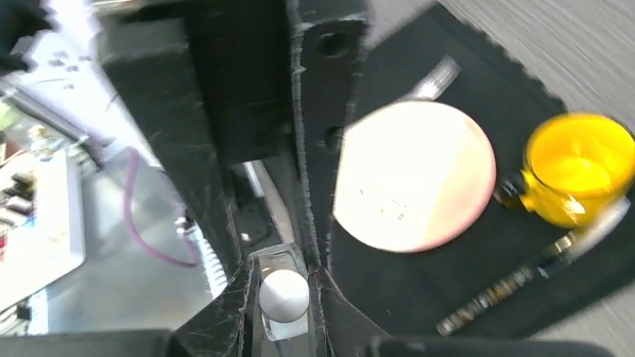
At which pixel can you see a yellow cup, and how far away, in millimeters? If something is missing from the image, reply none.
(577, 169), 442 millimeters
